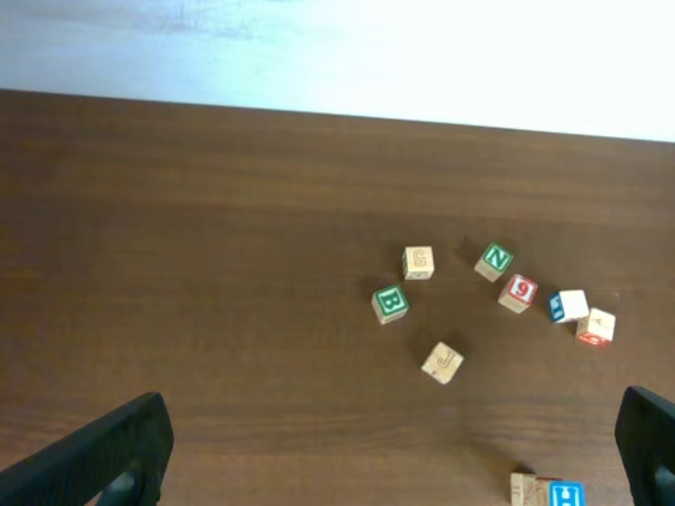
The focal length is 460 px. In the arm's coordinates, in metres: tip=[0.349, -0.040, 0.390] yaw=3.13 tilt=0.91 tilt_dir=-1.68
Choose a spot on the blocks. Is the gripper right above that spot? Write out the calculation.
Blocks: at (440, 361)
Spot straight below the gripper: (343, 459)
Offset right in the picture: about 0.096 m
Offset up in the picture: about 0.096 m
Picture right, in the arm's axes = (cos(yaw), sin(yaw)) = (cos(3.13), sin(3.13)) = (-1.000, 0.012)
Picture up, in the arm's axes = (-sin(yaw), cos(yaw)) = (-0.012, -1.000)
Move = offset right * picture right + offset up * picture up = 0.096 * (-1.000, 0.012) + 0.096 * (-0.012, -1.000) = (-0.097, -0.095) m
Goal = tip + move = (0.349, -0.040) + (-0.097, -0.095) = (0.252, -0.135) m
Distance to move = sqrt((-0.097)^2 + (-0.095)^2) = 0.136 m
Lined up (within 0.02 m)? 0.136 >= 0.02, so no
